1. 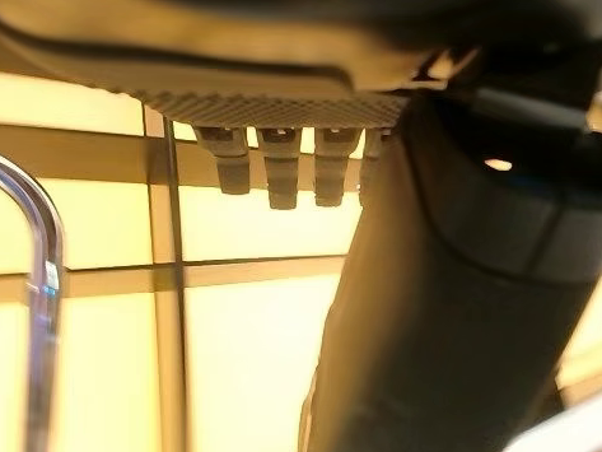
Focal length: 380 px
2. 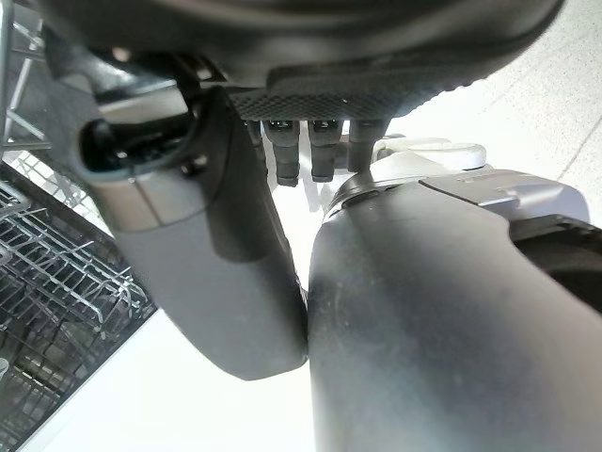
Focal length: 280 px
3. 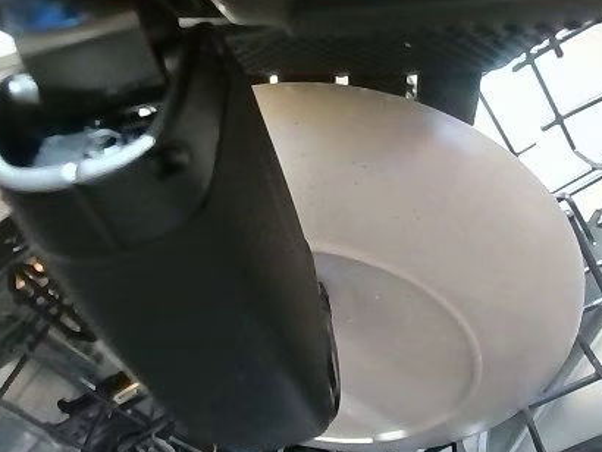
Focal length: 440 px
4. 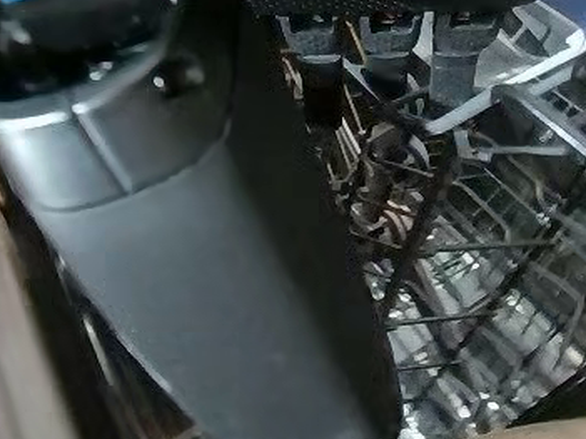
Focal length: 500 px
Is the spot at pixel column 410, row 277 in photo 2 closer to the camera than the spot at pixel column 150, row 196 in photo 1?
yes
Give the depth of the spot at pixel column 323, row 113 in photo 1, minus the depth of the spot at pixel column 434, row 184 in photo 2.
-2.5 centimetres
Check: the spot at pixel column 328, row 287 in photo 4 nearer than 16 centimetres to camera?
yes
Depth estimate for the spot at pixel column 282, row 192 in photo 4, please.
7.1 centimetres
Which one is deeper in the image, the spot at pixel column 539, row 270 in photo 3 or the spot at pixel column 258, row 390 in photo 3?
the spot at pixel column 539, row 270 in photo 3
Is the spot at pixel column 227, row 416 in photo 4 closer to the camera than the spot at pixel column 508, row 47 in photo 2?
no
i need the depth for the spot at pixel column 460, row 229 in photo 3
11.3 centimetres
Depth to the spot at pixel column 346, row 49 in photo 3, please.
7.3 centimetres
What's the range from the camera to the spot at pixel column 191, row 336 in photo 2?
7.1 centimetres
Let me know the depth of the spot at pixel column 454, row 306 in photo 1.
6.0 centimetres
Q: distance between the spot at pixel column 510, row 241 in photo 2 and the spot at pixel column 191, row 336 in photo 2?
7.7 centimetres
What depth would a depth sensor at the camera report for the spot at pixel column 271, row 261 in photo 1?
58.6 centimetres
